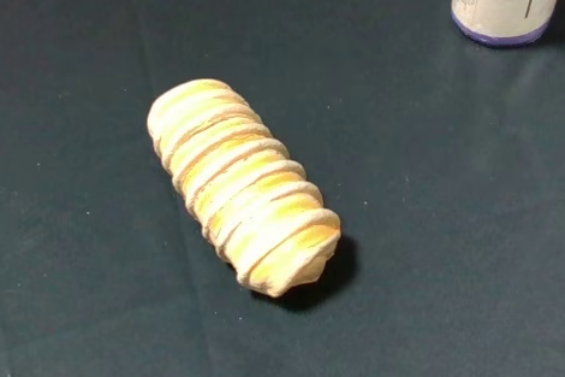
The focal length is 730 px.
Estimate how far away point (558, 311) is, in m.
0.368
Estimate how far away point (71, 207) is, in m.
0.411
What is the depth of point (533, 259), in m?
0.383
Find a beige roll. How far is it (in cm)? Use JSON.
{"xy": [265, 219], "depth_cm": 35.9}
